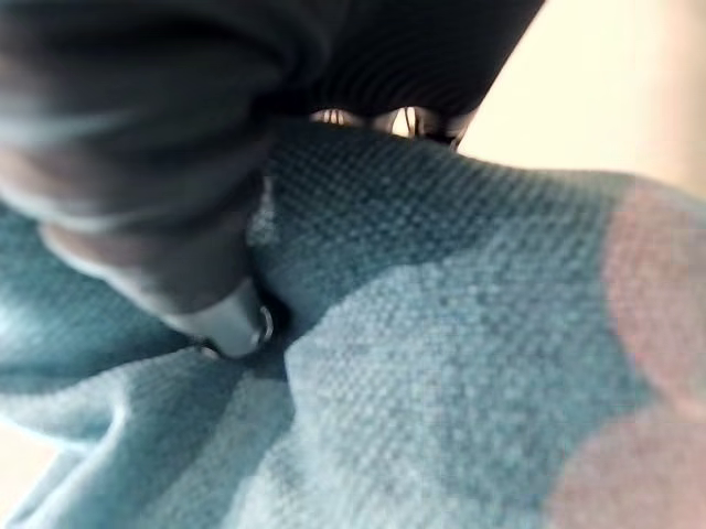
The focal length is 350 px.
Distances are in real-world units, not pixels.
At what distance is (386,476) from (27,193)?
7.5 centimetres

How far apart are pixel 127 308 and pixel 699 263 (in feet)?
0.39

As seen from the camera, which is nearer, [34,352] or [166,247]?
[166,247]

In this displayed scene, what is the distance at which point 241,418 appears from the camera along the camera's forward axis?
0.297 feet

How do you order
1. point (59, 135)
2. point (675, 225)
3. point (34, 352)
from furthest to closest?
1. point (34, 352)
2. point (675, 225)
3. point (59, 135)

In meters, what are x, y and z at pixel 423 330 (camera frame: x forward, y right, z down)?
(0.068, 0.017, 0.010)

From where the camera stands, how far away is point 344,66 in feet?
0.21

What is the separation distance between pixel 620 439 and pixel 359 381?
0.151 ft

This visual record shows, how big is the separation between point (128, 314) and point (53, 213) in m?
0.04

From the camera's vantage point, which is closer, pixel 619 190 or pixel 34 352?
pixel 619 190

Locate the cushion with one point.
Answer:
(441,365)

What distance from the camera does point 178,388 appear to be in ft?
0.30

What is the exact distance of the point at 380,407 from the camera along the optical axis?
0.230 ft

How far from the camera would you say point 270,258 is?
7.9 centimetres

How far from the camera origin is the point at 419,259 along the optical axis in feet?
0.23

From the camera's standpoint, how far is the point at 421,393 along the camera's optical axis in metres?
0.07

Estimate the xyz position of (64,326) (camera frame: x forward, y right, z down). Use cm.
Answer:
(8.5, -6.6, 1.1)

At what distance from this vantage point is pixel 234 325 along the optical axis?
0.08 m
